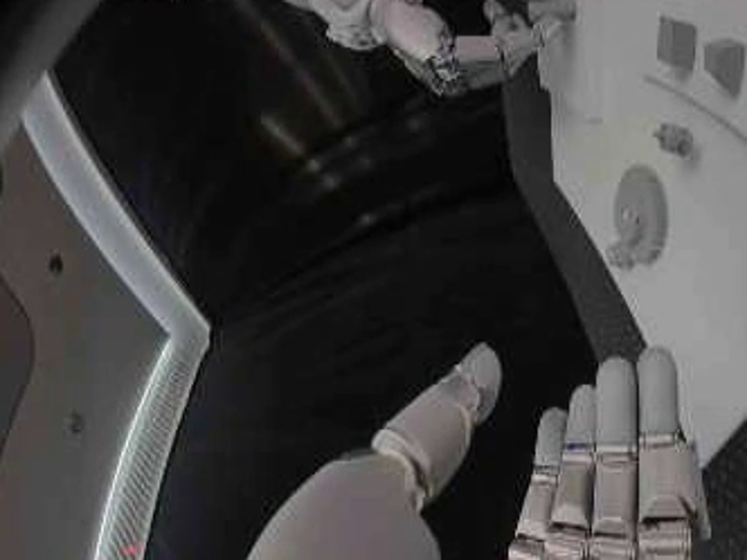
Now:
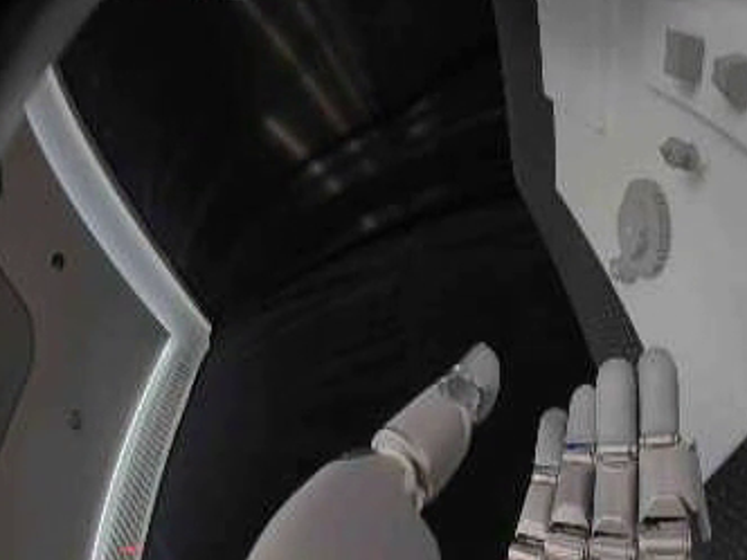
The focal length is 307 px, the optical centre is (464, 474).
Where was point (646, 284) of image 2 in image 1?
[644, 270]
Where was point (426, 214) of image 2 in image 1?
[424, 210]
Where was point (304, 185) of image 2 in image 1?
[302, 182]
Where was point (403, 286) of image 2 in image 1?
[402, 282]
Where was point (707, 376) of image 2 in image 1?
[706, 360]
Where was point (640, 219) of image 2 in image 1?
[636, 205]
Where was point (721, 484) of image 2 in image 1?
[720, 467]
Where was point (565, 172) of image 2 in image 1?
[562, 162]
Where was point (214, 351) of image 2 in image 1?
[214, 351]
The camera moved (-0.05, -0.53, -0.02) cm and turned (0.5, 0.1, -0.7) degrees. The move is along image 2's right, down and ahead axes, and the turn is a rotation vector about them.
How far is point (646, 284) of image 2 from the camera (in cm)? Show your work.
Same point in image 1: (644, 270)
Lens distortion: too large to triangulate
Estimated depth ≈ 20.4 cm
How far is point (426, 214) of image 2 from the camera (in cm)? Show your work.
Same point in image 1: (424, 210)
Lens distortion: too large to triangulate
Estimated depth ≈ 123.9 cm
